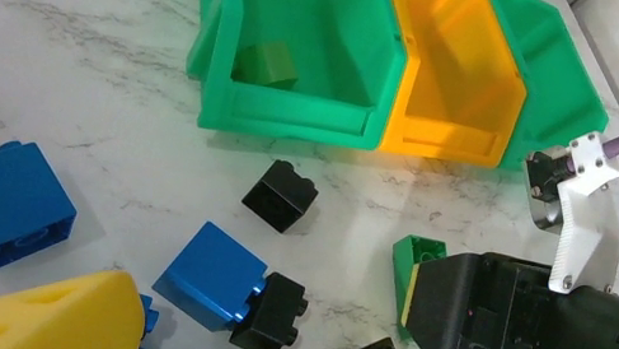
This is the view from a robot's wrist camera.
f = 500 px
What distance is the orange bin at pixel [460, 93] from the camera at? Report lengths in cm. The depth is 44.3cm.
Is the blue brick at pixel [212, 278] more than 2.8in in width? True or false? false
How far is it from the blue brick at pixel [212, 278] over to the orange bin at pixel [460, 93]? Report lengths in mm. Estimated: 279mm.
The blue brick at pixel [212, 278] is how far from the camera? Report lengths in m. That's 0.233m.
